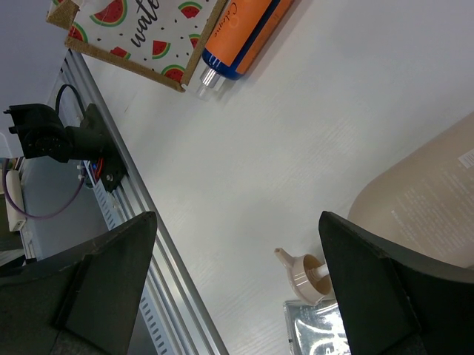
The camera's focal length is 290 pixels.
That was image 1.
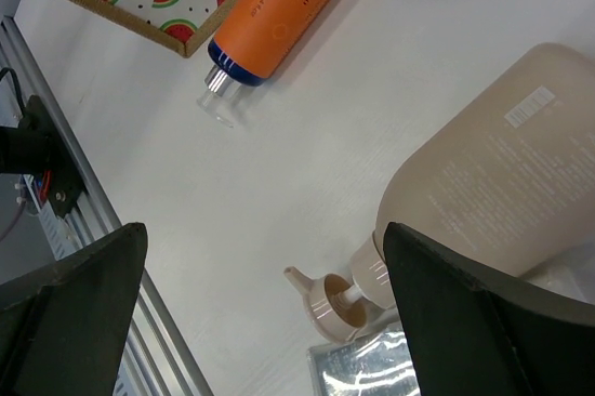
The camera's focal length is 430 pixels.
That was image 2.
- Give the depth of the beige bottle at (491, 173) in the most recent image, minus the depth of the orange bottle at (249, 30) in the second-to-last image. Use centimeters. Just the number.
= -10.8
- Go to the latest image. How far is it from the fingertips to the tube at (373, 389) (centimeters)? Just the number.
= 18.5
